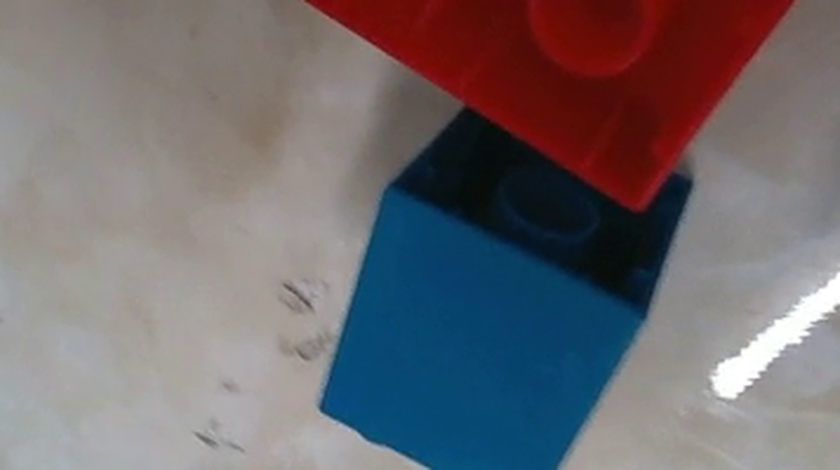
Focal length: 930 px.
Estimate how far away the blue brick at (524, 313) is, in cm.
10.5
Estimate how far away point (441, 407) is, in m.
0.113
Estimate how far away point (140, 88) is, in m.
0.144
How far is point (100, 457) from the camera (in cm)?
19.8
